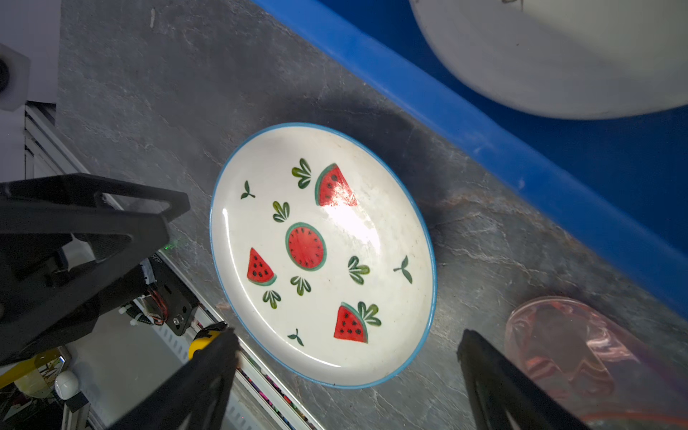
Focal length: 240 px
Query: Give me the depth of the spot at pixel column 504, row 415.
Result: 7.6 centimetres.
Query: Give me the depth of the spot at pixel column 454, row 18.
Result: 13.3 centimetres.
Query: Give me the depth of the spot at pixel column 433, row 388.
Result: 20.9 centimetres.
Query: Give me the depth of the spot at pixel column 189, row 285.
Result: 31.7 centimetres.
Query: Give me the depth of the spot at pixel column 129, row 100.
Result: 28.9 centimetres.
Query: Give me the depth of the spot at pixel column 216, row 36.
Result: 22.5 centimetres.
